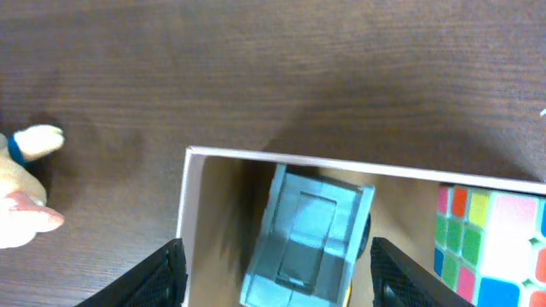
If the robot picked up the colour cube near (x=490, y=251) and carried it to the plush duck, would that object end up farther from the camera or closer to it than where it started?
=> farther
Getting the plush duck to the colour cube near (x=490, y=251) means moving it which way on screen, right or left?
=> right
